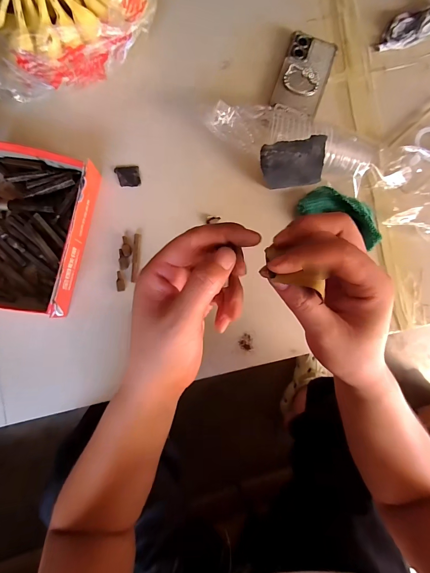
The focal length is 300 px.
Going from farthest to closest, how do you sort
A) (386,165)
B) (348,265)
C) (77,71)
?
1. (386,165)
2. (77,71)
3. (348,265)

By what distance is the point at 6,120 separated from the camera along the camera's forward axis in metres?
0.436

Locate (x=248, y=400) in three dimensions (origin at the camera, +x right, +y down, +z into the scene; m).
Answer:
(0.085, 0.294, 0.777)

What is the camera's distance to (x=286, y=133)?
1.318 ft

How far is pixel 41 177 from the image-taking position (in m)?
0.418

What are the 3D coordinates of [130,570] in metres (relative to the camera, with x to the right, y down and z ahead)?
(-0.080, 0.269, 0.287)

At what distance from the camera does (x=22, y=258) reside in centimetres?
41.4

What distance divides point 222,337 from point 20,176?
0.356m

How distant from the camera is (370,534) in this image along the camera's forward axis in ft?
1.238

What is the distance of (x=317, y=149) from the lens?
0.397m

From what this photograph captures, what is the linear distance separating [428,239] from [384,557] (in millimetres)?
426

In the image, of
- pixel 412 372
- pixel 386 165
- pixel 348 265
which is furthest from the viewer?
pixel 412 372

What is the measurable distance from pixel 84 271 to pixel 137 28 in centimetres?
33.6

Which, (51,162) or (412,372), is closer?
(51,162)

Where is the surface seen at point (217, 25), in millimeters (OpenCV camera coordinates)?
(3, -396, 458)

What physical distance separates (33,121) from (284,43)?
0.402 meters

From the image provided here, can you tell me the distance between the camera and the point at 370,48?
0.492m

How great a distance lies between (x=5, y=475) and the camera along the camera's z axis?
0.818 meters

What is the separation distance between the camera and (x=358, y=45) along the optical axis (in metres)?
0.491

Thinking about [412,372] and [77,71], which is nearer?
[77,71]

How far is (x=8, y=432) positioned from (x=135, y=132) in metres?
0.859

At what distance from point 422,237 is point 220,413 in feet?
1.783
